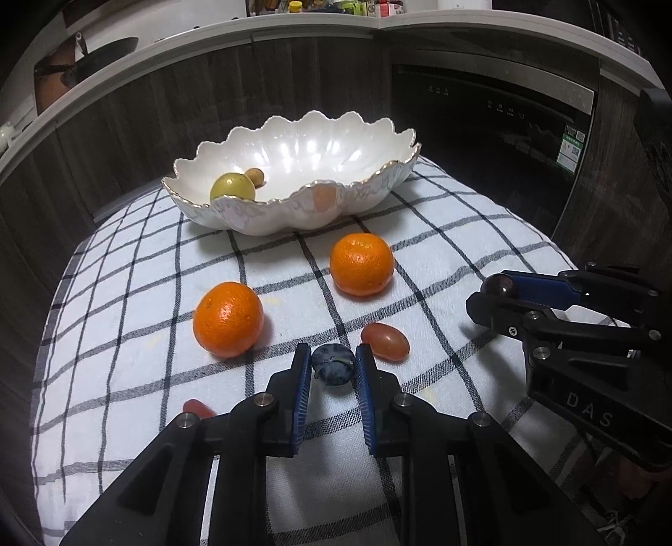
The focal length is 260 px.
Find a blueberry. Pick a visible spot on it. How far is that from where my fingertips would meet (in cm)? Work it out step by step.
Where the fingertips would meet: at (332, 353), depth ≈ 13.1 cm
Blueberry: at (332, 360), depth ≈ 11.3 cm
Forward = object depth - fingertip depth = 11.3 - 13.1 = -1.8 cm
Right of the fingertips ≈ 0.0 cm
Down from the fingertips ≈ -0.1 cm
Straight-line distance = √(forward² + right² + down²) = √((-1.8)² + 0.0² + (-0.1)²) = 1.8 cm
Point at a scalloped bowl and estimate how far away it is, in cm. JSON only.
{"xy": [325, 169], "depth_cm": 33.1}
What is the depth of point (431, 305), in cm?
16.8
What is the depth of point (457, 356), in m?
0.139
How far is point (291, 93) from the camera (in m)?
0.564
